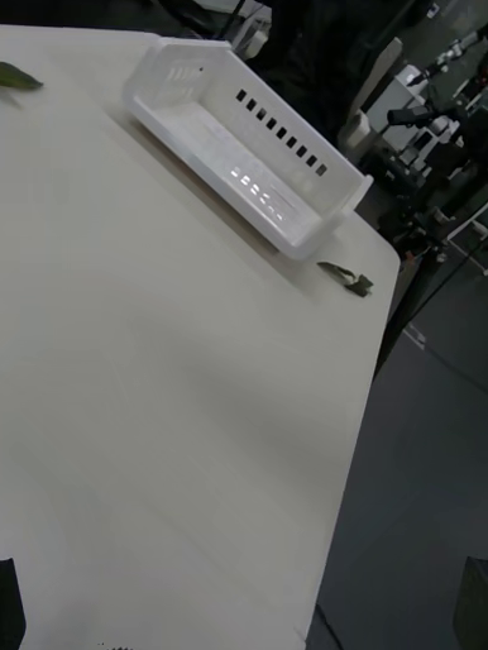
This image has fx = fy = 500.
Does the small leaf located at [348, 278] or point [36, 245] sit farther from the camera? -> the small leaf located at [348, 278]
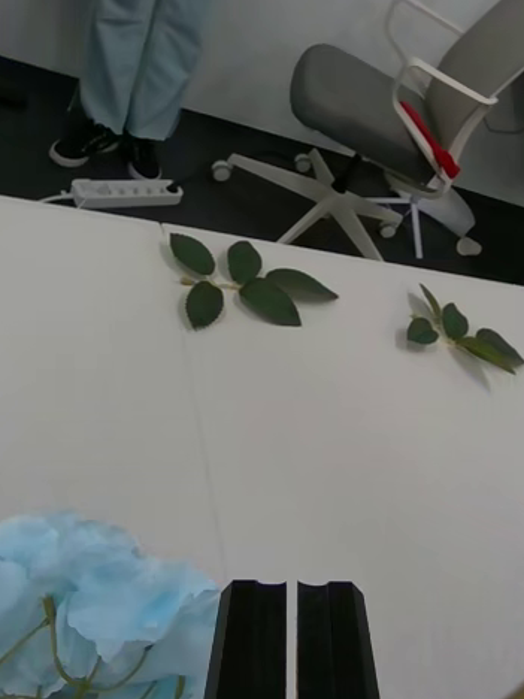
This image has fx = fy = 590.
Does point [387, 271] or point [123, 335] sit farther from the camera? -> point [387, 271]
